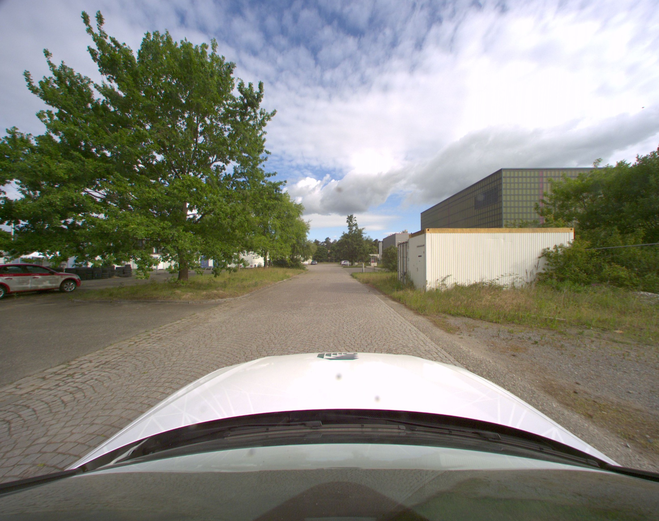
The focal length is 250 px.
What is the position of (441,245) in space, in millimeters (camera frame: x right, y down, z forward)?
(4450, -548, 10234)

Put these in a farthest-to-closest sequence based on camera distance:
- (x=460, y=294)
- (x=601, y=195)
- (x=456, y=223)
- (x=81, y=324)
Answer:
1. (x=456, y=223)
2. (x=601, y=195)
3. (x=460, y=294)
4. (x=81, y=324)

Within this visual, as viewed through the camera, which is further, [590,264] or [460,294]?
[590,264]

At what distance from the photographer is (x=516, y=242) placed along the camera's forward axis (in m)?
10.2

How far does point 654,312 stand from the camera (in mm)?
6337

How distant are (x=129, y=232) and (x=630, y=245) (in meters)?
17.2

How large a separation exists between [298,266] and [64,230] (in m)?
26.9

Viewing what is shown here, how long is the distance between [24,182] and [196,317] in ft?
24.6

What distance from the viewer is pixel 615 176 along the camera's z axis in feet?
40.6

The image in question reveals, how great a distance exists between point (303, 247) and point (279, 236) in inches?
398

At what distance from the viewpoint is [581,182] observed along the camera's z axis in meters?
15.2

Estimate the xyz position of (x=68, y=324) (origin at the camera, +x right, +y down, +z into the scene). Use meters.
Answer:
(-6.39, 1.56, 5.93)

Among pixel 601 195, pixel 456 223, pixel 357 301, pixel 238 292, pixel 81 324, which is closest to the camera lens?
pixel 81 324

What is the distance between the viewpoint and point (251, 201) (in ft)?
35.7

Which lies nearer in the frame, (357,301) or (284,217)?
(357,301)

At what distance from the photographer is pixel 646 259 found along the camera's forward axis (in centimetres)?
900

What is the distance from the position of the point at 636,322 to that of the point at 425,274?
18.7ft

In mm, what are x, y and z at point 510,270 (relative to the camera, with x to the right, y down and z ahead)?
(7271, 460, 10182)

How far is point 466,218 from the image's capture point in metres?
31.1

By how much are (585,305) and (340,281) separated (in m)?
13.0

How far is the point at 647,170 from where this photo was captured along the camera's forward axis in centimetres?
1101

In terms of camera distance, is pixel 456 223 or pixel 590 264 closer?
pixel 590 264

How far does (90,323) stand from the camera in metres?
6.06
